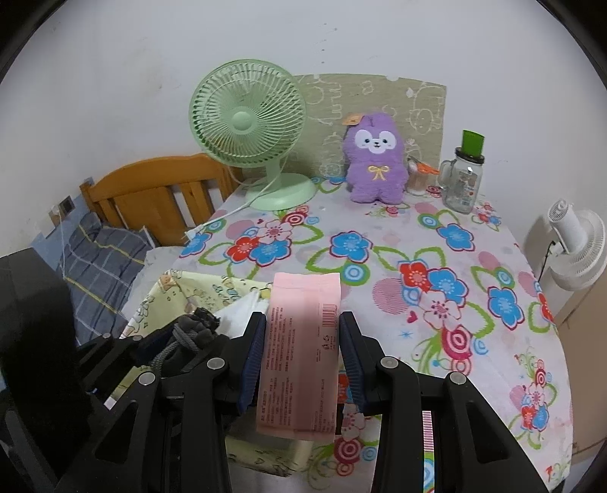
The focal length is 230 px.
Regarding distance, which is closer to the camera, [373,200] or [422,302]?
[422,302]

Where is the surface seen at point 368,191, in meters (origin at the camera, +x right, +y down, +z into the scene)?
(0.143, -0.146, 0.467)

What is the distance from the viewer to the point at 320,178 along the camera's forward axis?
0.610 m

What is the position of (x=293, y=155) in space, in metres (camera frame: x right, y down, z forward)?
(-0.021, -0.285, 0.593)

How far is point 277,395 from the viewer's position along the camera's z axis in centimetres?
10.1

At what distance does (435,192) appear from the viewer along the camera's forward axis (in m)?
0.515

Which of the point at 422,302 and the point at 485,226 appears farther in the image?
the point at 485,226

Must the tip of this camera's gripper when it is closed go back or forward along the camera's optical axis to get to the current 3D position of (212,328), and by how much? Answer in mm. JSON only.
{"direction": "forward", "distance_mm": 28}

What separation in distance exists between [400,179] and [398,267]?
224mm

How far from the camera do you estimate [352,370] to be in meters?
0.083

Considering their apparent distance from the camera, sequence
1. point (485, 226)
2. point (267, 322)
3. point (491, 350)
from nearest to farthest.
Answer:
point (267, 322) → point (491, 350) → point (485, 226)

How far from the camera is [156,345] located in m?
0.136

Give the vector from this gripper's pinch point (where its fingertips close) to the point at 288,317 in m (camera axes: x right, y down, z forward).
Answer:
(-0.008, -0.006, -0.010)

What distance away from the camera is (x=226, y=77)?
0.286 m

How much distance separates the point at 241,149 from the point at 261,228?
15.9cm

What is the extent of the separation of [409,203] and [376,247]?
18.7cm

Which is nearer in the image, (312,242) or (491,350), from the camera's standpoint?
(491,350)

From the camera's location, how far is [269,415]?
9.7 centimetres

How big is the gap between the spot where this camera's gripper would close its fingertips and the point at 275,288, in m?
0.026

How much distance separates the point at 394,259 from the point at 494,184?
487 mm

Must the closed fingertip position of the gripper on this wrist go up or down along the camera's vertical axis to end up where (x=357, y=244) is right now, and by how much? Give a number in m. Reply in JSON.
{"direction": "up", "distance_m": 0.064}

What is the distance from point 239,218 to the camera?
0.491 meters

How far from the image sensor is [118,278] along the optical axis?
66.2cm

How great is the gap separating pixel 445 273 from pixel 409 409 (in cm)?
33.2

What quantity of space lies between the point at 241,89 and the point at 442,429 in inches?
17.57

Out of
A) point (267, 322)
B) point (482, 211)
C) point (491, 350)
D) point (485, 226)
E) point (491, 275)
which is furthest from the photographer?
point (482, 211)

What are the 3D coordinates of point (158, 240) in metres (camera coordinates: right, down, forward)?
(-0.622, -0.086, 0.881)
